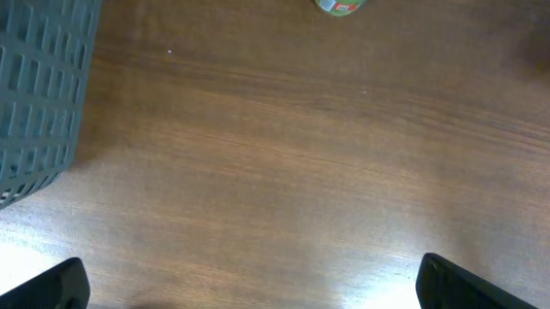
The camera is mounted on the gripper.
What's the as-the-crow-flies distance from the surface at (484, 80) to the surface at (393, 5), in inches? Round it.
6 in.
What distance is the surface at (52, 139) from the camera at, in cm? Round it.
32 cm.
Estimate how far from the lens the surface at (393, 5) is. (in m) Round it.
0.43 m.
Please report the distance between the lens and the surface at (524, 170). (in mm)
456 mm.
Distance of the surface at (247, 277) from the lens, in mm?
428 mm.
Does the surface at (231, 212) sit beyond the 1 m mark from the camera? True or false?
False.
